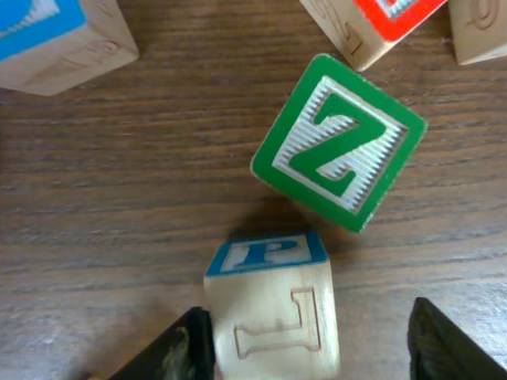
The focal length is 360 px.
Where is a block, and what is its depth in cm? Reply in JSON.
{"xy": [345, 136], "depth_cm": 8.0}
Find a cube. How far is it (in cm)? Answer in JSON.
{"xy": [30, 45], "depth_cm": 7.5}
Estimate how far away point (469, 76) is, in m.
0.111
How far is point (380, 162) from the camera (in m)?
0.083
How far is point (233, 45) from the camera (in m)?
0.106
